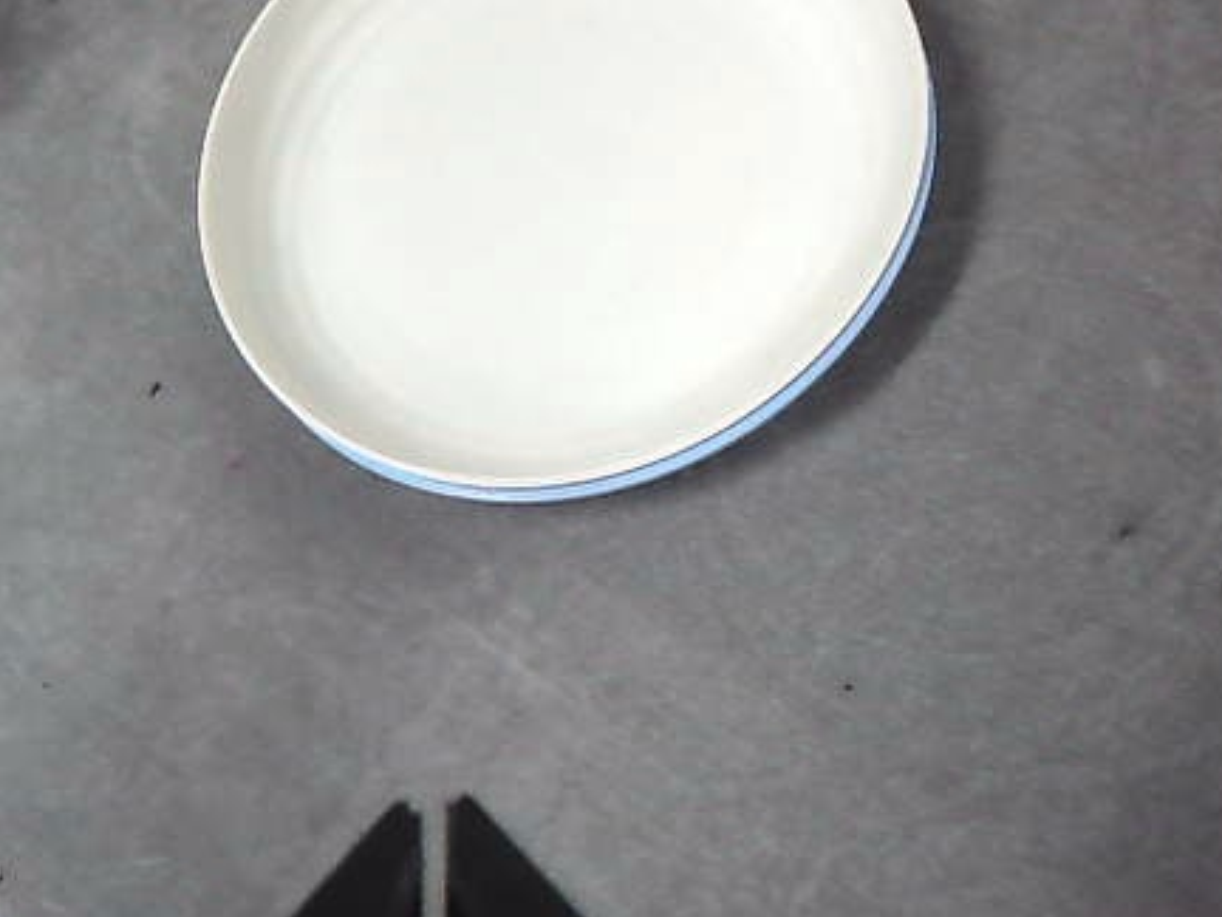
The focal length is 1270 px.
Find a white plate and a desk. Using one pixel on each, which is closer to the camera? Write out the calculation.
White plate: at (567, 162), depth ≈ 37.8 cm
Desk: at (915, 793), depth ≈ 29.8 cm
Compare the depths: 29.8 < 37.8
Closer: desk
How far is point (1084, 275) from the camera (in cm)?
32.5
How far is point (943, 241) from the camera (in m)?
0.34
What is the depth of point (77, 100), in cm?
46.2
